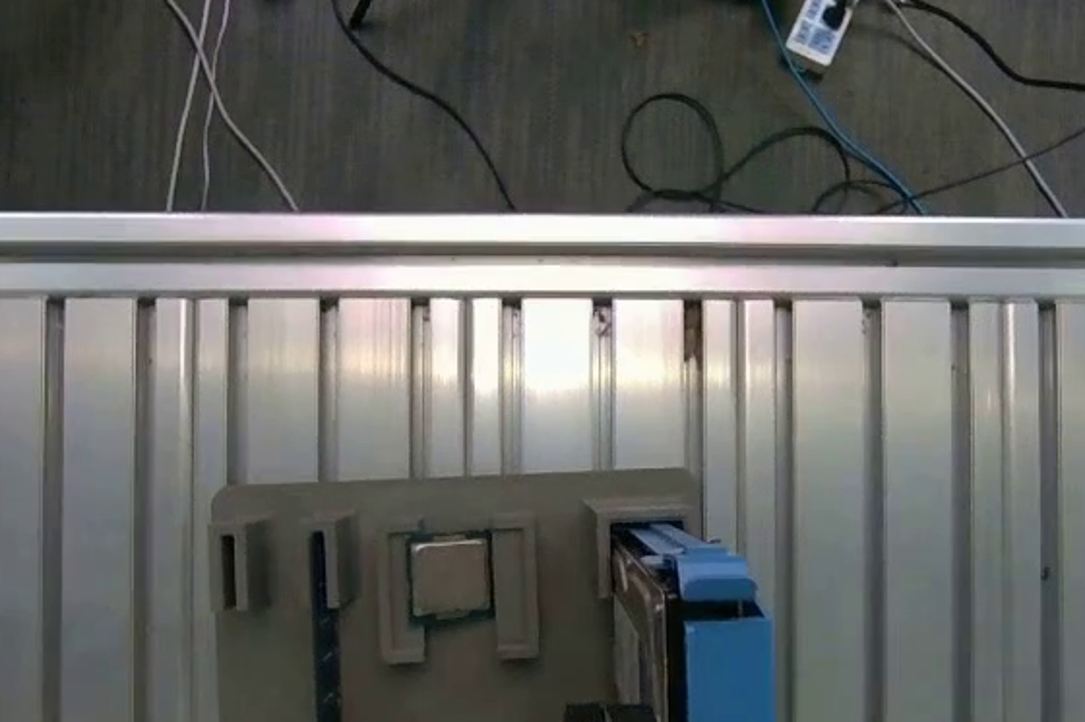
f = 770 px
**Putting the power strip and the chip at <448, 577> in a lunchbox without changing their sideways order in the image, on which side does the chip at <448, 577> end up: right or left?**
left

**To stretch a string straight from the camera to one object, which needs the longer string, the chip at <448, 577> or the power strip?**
the power strip

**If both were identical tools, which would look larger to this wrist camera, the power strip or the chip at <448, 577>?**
the chip

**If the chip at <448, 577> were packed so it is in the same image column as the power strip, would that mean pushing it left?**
no

